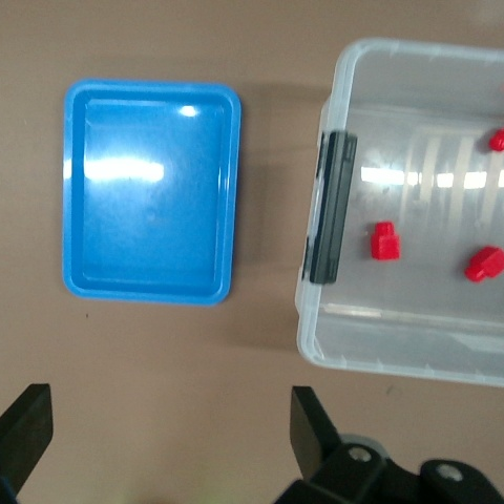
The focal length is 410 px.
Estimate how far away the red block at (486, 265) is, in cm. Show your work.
True size ~ 4.0 cm
Edge pixels: (477, 254), (495, 275)
Size in the image = sqrt((495 - 477)**2 + (275 - 254)**2) = 28 px
Distance from the camera = focal length * true size / size in the image = 410 * 4.0 / 28 = 58.6 cm
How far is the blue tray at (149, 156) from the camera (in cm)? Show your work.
True size ~ 32.6 cm
Edge pixels: (143, 300), (154, 83)
Size in the image = sqrt((154 - 143)**2 + (300 - 83)**2) = 217 px
Distance from the camera = focal length * true size / size in the image = 410 * 32.6 / 217 = 61.6 cm
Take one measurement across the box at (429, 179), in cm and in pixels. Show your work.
True size ~ 37.5 cm
Edge pixels: (409, 375), (443, 45)
Size in the image = sqrt((443 - 409)**2 + (375 - 45)**2) = 332 px
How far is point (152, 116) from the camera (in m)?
0.626
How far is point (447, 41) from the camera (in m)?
0.595
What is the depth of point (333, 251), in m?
0.473
